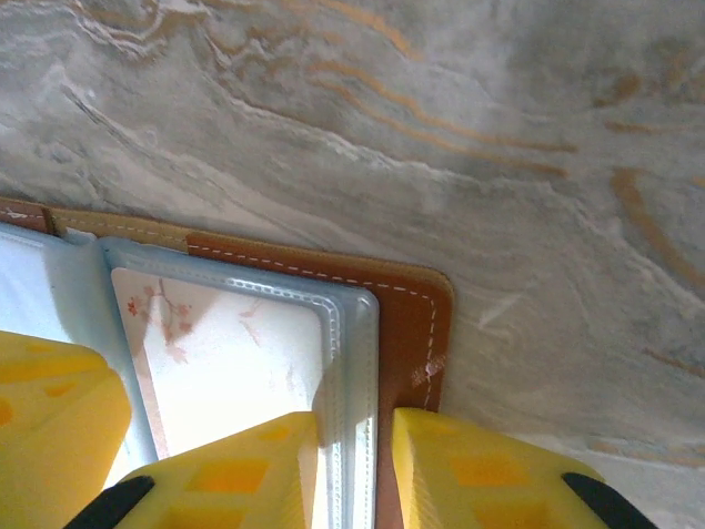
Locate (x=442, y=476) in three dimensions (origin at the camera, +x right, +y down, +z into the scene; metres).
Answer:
(0.013, 0.031, 0.063)

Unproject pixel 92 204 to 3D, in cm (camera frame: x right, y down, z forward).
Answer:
(-6.5, -1.5, 10.8)

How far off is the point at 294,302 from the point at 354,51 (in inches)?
1.87

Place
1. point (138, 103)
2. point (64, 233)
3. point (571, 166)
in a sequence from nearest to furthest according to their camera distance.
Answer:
point (571, 166)
point (138, 103)
point (64, 233)

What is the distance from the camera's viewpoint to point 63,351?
3.99 inches

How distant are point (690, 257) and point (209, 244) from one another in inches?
3.42

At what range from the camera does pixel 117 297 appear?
110 millimetres

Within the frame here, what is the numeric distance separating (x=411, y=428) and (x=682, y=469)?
0.047m

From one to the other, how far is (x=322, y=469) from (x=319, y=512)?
16 mm

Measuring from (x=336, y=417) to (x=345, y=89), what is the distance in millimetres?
68

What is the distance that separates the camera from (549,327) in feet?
0.239

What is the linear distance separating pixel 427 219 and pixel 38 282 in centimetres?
11.1

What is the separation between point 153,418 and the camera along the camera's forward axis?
0.412ft

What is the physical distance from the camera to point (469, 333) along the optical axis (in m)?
0.080

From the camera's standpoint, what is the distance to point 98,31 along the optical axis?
0.085 m

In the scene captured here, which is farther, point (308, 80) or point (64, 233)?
point (64, 233)

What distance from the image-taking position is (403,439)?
0.271 ft

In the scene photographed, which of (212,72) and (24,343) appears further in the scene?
(24,343)

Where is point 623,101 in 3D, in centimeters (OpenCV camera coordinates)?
(3.5, -2.1, 5.6)

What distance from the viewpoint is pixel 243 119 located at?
80 millimetres

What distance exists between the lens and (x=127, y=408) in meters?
0.103

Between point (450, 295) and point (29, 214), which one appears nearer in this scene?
point (450, 295)

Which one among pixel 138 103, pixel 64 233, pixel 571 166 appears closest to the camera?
pixel 571 166
